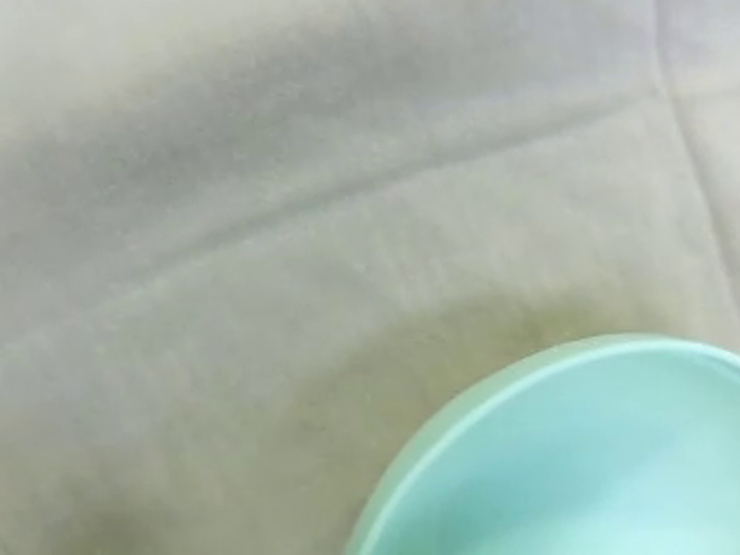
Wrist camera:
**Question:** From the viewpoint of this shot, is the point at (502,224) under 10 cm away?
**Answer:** No

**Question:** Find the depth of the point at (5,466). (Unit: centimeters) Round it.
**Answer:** About 17 cm.

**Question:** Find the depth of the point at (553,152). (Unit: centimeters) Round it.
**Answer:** Looks like 19 cm.

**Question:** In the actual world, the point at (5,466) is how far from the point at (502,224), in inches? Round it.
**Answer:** Straight line: 5 in.

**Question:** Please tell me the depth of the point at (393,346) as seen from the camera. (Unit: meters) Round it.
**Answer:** Depth: 0.19 m.

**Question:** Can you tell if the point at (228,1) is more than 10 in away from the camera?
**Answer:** No

